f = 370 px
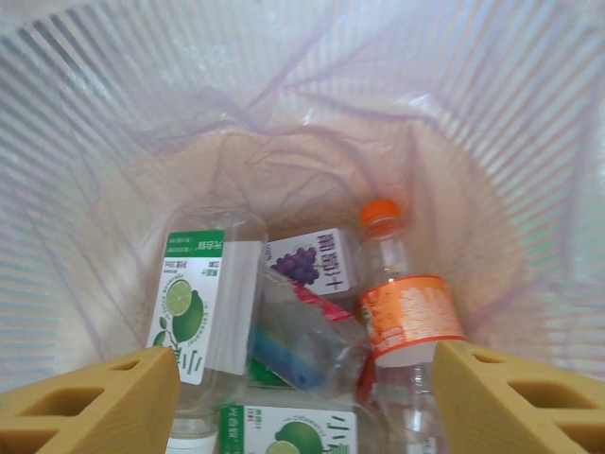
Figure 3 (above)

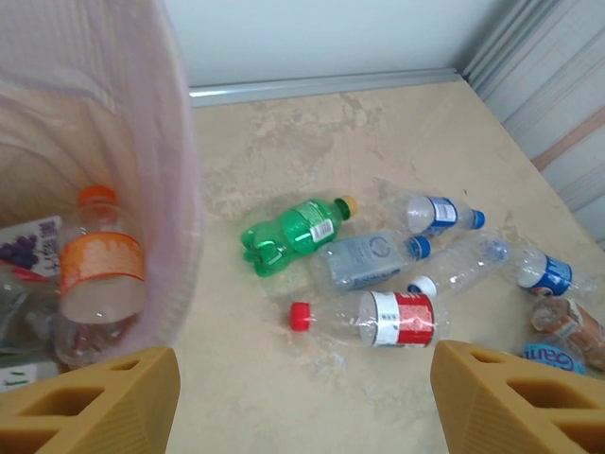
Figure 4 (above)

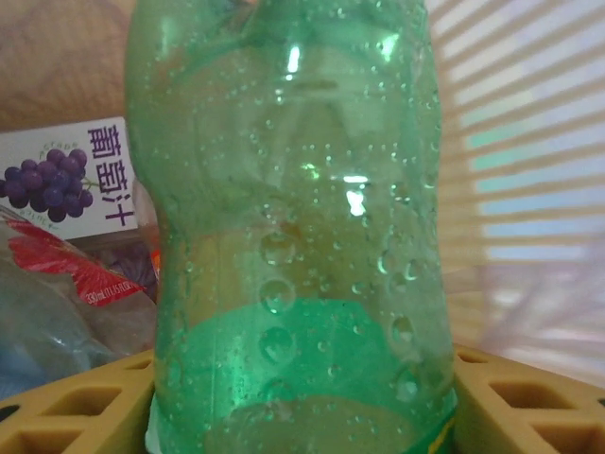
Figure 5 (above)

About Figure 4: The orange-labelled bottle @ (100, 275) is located 199 millimetres from the end effector's fingertips.
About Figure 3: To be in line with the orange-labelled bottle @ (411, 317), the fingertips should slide 64 millimetres right.
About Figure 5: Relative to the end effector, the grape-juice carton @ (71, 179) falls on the left.
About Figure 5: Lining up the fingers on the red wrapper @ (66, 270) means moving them 81 millimetres left and 3 millimetres up.
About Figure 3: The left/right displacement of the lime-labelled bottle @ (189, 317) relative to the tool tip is 69 millimetres left.
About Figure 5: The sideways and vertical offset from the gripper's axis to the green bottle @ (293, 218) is 2 millimetres left and 45 millimetres up.
